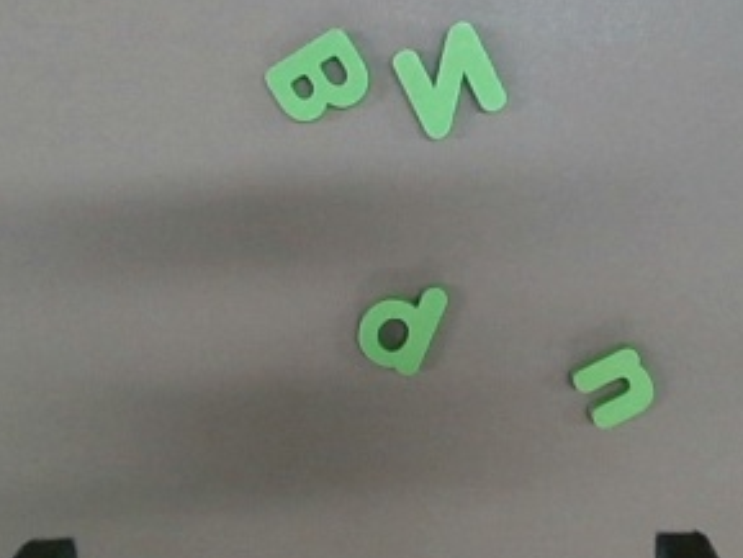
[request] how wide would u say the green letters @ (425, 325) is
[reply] 2.4cm
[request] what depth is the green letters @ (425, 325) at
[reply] 33.8cm
